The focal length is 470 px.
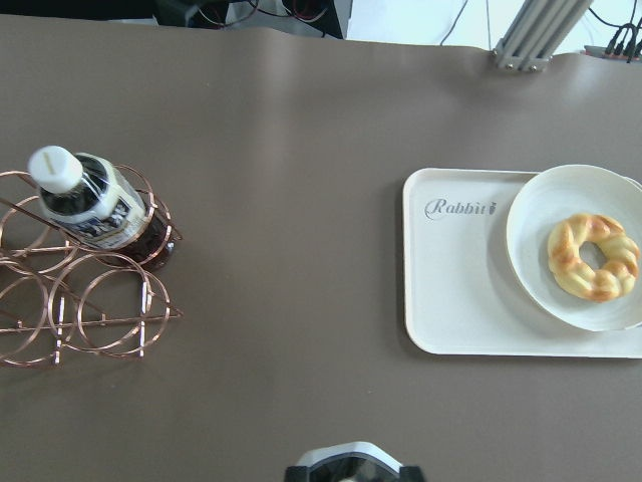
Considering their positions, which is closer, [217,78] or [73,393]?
[73,393]

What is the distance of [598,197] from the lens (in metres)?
0.575

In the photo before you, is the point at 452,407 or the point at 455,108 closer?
the point at 452,407

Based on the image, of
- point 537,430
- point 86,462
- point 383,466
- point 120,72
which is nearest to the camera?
point 383,466

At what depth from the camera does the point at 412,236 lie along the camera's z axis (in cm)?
55.4

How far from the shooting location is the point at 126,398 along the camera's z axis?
0.487 m

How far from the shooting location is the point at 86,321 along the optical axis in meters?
0.508

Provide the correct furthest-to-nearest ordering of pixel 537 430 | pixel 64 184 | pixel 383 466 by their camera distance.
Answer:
pixel 537 430, pixel 64 184, pixel 383 466

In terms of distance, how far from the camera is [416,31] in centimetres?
81.7

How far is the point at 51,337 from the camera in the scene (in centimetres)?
50.1

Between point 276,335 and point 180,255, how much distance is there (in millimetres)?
144

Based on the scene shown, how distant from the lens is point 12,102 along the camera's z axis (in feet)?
1.906

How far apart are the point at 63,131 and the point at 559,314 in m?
0.631

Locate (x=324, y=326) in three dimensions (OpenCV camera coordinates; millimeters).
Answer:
(3, 93, 521)

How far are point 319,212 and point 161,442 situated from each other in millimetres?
302

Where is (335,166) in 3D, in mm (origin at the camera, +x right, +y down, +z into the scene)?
(17, -96, 581)

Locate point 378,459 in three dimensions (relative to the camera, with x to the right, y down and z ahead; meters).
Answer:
(0.026, 0.098, 0.213)

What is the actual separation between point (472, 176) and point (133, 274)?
42.2 centimetres

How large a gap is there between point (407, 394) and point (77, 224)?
0.363m

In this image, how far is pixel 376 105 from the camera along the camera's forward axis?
2.001ft

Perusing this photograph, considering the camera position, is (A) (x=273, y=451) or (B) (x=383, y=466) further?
(A) (x=273, y=451)

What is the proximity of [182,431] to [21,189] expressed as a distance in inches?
13.34

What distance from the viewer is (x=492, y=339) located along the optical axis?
0.526 meters
